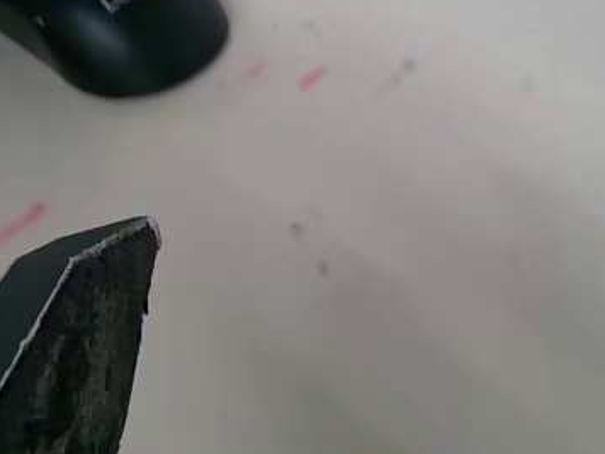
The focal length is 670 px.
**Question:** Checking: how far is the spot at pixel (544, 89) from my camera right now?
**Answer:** About 0.205m from the camera.

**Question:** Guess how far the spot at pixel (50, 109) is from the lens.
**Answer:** Its depth is about 0.226m.

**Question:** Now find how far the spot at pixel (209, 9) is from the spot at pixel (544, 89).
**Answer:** Best guess: 0.116m.

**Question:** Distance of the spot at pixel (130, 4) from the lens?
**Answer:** The spot at pixel (130, 4) sits about 0.211m away.

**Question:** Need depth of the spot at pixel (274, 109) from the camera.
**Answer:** Looks like 0.214m.

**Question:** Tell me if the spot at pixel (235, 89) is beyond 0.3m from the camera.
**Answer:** No

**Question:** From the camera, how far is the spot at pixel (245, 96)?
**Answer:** About 0.219m from the camera.

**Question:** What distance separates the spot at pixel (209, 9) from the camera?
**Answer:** I'd estimate 0.230m.

